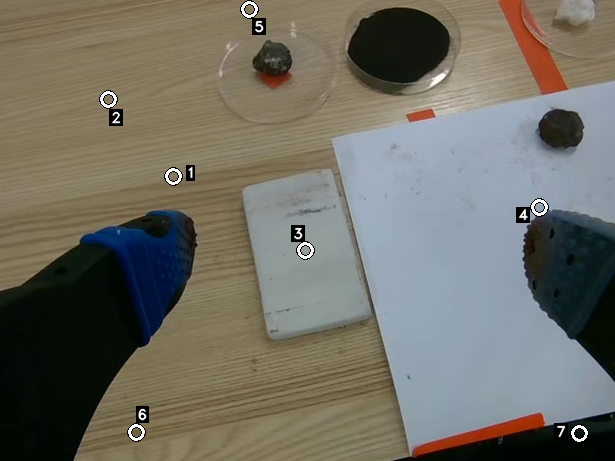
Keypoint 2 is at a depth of 33.2 cm.
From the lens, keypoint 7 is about 22.0 cm away.
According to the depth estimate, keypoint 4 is 26.9 cm from the camera.
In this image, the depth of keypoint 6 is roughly 24.4 cm.
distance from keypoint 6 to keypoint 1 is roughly 16.7 cm
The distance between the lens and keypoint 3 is 26.3 cm.
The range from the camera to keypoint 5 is 35.3 cm.
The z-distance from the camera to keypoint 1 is 30.3 cm.
